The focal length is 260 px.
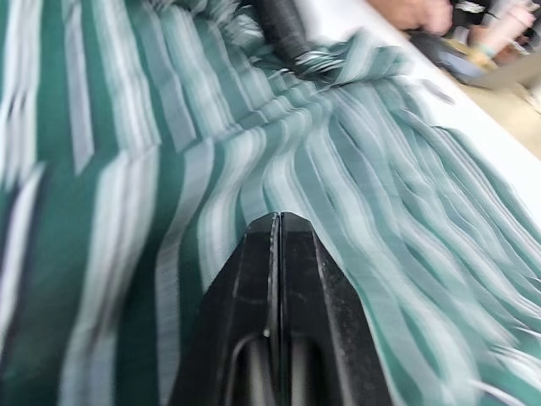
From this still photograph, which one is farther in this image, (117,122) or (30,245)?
(117,122)

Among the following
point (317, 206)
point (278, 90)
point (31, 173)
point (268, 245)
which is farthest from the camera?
point (278, 90)

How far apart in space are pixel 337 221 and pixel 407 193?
0.08 m

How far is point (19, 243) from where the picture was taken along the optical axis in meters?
0.09

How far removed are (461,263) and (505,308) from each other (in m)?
0.03

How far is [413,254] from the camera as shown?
15.6cm

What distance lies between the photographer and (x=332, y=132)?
19.4 cm

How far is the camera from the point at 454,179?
237 mm

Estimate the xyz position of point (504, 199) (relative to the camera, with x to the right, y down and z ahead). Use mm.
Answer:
(223, -14, 246)

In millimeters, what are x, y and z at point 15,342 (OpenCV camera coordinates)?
(-78, 39, 76)

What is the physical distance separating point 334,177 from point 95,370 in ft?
0.48

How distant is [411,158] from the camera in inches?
8.89

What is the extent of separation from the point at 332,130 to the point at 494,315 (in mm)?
155

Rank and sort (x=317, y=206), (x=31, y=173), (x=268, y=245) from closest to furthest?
(x=268, y=245) → (x=31, y=173) → (x=317, y=206)

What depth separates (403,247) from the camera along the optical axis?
0.16m

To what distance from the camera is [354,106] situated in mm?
231

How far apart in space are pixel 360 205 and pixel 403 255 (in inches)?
1.49

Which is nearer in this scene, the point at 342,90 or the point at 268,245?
the point at 268,245

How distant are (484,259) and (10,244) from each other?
25.9 cm

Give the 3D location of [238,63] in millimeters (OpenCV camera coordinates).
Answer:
(-27, -119, 203)

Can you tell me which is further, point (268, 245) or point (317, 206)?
point (317, 206)

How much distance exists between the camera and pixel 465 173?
247 millimetres

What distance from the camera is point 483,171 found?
26.0 centimetres
